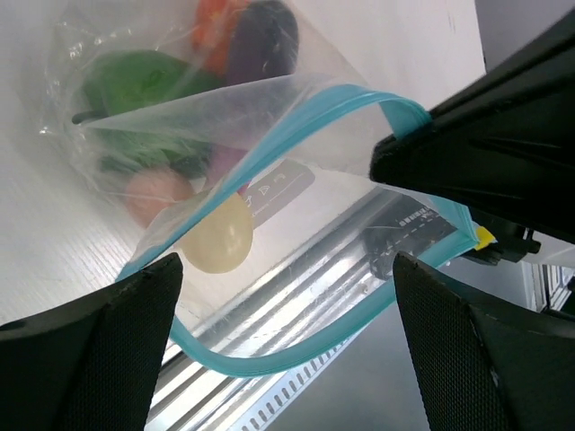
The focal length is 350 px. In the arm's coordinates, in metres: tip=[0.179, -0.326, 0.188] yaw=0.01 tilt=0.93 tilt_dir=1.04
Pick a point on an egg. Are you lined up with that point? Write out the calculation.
Egg: at (153, 190)
Spot straight below the gripper: (167, 218)
Gap right in the picture ≈ -0.012 m
Gap up in the picture ≈ 0.024 m
Picture right, in the arm's axes = (cos(yaw), sin(yaw)) = (cos(0.01), sin(0.01)) = (1.000, 0.010)
Picture up, in the arm's axes = (-sin(yaw), cos(yaw)) = (-0.010, 1.000)
Move = gap right · picture right + gap up · picture up = -0.012 · (1.000, 0.010) + 0.024 · (-0.010, 1.000) = (-0.012, 0.024) m
Target = tip + move = (0.179, -0.326) + (-0.012, 0.024) = (0.167, -0.302) m
Distance to move = √((-0.012)² + 0.024²) = 0.027 m
Lined up (within 0.02 m)? 0.027 ≥ 0.02, so no
